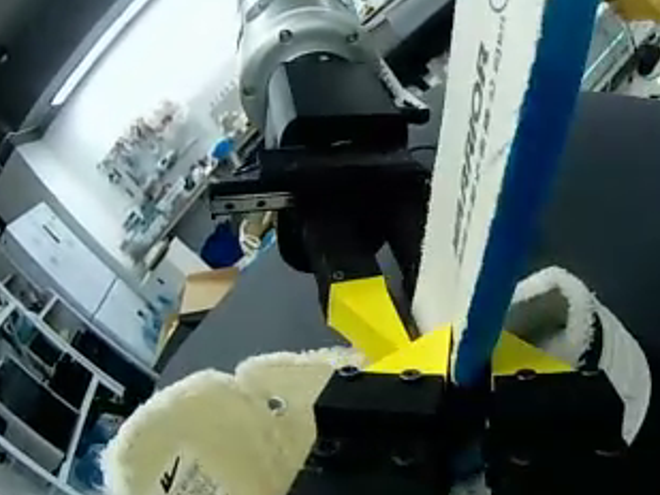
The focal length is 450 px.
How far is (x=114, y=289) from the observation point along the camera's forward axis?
403.4cm

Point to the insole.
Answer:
(513, 71)

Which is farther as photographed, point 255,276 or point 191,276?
point 191,276

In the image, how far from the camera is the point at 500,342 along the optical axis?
0.100 m

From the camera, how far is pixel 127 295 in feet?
13.502

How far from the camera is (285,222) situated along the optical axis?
0.243 m

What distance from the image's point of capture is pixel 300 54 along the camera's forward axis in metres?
0.254

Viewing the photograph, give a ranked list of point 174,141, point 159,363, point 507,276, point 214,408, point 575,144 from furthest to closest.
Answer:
point 174,141
point 159,363
point 575,144
point 214,408
point 507,276

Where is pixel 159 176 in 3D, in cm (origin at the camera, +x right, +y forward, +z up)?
(-190.8, 467.8, 67.9)

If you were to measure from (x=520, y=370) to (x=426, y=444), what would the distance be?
0.088 feet

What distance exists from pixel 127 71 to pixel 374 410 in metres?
5.101

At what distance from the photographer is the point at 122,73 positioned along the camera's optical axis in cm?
428.0

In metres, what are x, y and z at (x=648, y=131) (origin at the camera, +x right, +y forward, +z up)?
(0.184, 0.210, 0.065)

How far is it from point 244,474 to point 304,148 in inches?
5.69

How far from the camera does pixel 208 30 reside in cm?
423.9

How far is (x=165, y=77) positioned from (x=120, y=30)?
2.484 feet

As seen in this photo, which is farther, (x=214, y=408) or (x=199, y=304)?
(x=199, y=304)

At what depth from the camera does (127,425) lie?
5.14 inches
